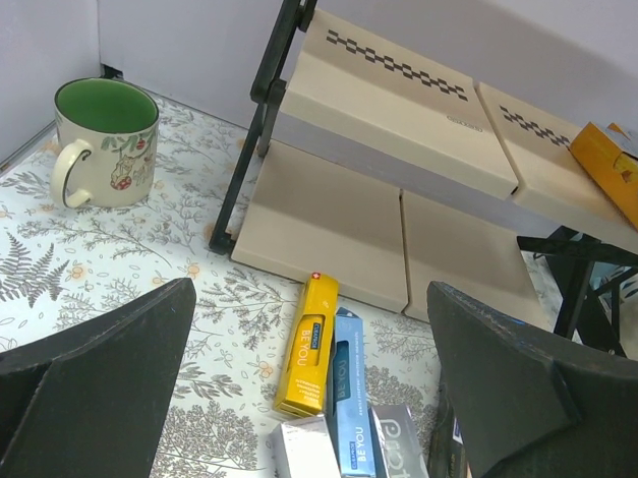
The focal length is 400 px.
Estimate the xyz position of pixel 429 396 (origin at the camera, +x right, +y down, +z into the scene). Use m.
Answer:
(0.129, 0.183, 0.463)

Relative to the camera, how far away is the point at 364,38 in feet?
1.626

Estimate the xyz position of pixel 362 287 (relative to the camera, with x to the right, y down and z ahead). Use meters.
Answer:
(0.054, 0.060, 0.499)

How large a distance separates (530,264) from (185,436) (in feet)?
2.078

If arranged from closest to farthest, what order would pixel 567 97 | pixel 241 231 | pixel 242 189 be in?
pixel 241 231
pixel 242 189
pixel 567 97

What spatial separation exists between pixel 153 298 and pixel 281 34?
0.288 metres

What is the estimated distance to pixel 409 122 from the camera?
14.73 inches

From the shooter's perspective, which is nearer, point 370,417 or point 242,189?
point 370,417

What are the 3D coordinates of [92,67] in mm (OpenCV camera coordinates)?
(-364, -275, 630)

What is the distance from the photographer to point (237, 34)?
59.2 cm

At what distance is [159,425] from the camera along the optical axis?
0.384 feet

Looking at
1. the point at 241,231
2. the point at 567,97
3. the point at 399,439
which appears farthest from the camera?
the point at 567,97

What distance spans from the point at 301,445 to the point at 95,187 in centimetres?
35.0

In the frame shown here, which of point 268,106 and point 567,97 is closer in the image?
point 268,106

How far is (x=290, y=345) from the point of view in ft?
1.407

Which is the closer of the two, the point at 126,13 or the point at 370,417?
the point at 370,417

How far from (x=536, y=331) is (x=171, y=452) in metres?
0.335

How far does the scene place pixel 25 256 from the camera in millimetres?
396

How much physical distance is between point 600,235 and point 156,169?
20.90 inches

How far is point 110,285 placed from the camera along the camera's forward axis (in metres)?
0.409

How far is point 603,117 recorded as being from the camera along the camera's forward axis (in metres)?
0.631

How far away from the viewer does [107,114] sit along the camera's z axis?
0.468m

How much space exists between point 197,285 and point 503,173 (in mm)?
336
